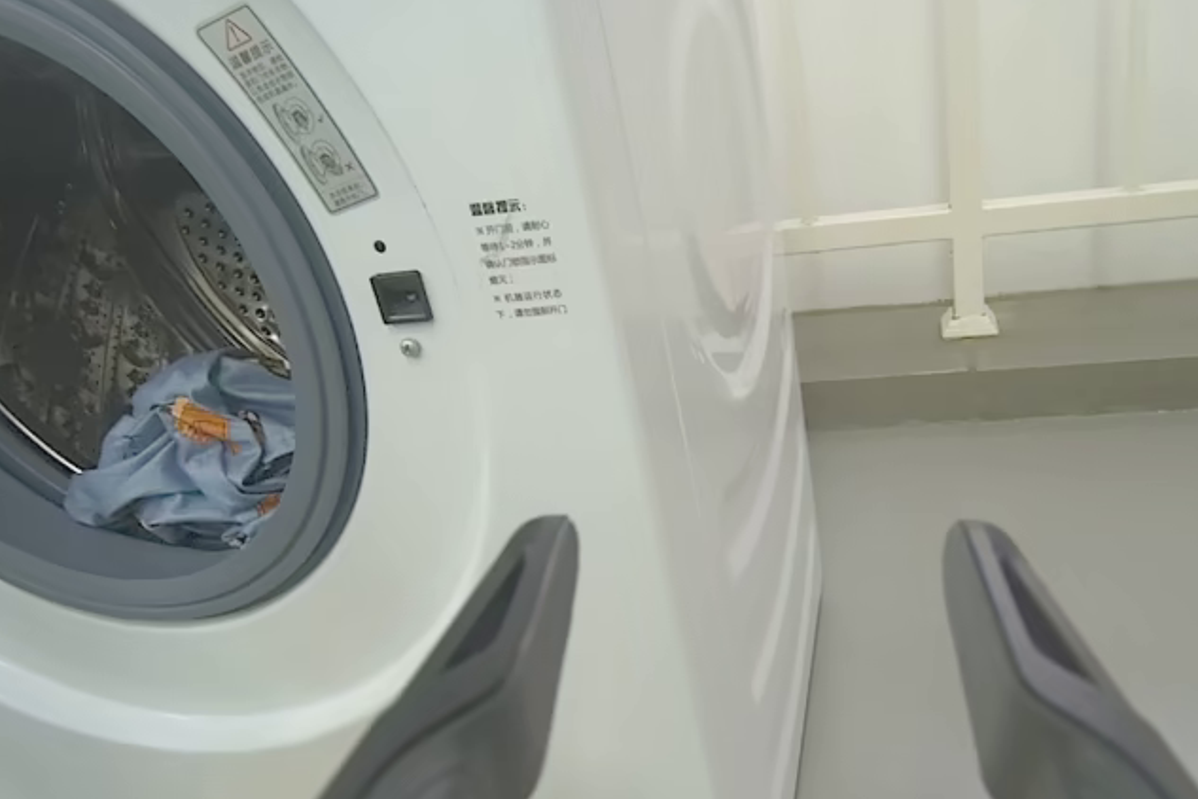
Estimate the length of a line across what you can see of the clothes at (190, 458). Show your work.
Actual size ≈ 11.4 cm
Edges: (152, 536), (241, 358)
Apparent size = √((241 - 152)² + (536 - 358)²) = 199 px
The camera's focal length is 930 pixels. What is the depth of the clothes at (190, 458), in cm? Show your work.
Depth = focal length · actual size / apparent size = 930 · 11.4 / 199 = 53.3 cm
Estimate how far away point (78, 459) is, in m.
0.579
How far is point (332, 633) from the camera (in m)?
0.497
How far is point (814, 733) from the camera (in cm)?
78.0
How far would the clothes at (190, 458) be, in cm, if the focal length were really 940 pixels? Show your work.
Depth = focal length · actual size / apparent size = 940 · 11.4 / 199 = 53.8 cm
